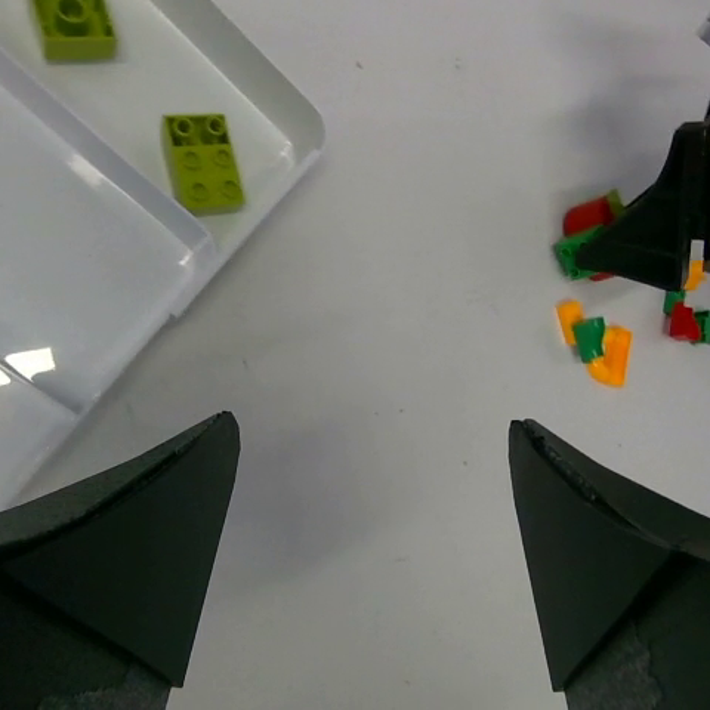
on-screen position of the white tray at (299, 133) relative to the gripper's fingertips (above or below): above
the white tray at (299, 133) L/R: left
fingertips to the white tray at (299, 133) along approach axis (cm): 22
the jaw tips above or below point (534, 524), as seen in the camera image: above
